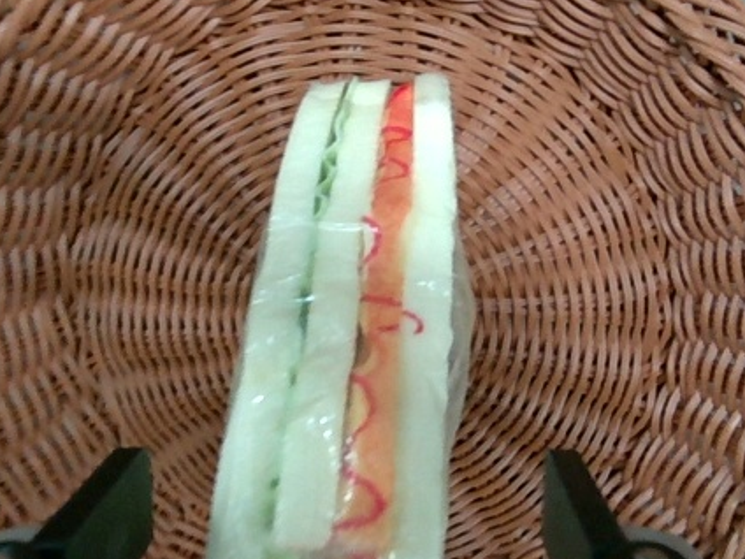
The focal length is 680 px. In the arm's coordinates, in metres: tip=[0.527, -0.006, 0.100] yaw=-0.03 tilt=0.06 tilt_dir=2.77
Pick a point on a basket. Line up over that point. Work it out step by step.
Basket: at (628, 164)
Where the gripper would land: (353, 461)
Gap right in the picture ≈ 0.084 m
Gap up in the picture ≈ 0.068 m
Picture right, in the arm's axes = (cos(yaw), sin(yaw)) = (cos(-0.03), sin(-0.03)) = (1.000, -0.030)
Picture up, in the arm's axes = (-sin(yaw), cos(yaw)) = (0.030, 1.000)
Move = gap right × picture right + gap up × picture up = 0.084 × (1.000, -0.030) + 0.068 × (0.030, 1.000) = (0.086, 0.065) m
New position = tip + move = (0.527, -0.006) + (0.086, 0.065) = (0.613, 0.059) m
Distance to move = √(0.086² + 0.065²) = 0.108 m
Lined up before the move (within 0.02 m)? 0.108 ≥ 0.02, so no
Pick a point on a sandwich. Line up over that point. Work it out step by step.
Sandwich: at (347, 375)
Where the gripper would land: (353, 461)
Gap right in the picture ≈ 0.000 m
Gap up in the picture ≈ 0.024 m
Picture right, in the arm's axes = (cos(yaw), sin(yaw)) = (cos(-0.03), sin(-0.03)) = (1.000, -0.030)
Picture up, in the arm's axes = (-sin(yaw), cos(yaw)) = (0.030, 1.000)
Move = gap right × picture right + gap up × picture up = 0.000 × (1.000, -0.030) + 0.024 × (0.030, 1.000) = (0.001, 0.024) m
New position = tip + move = (0.527, -0.006) + (0.001, 0.024) = (0.528, 0.018) m
Distance to move = √(0.001² + 0.024²) = 0.024 m
Lined up before the move (within 0.02 m)? 0.024 ≥ 0.02, so no
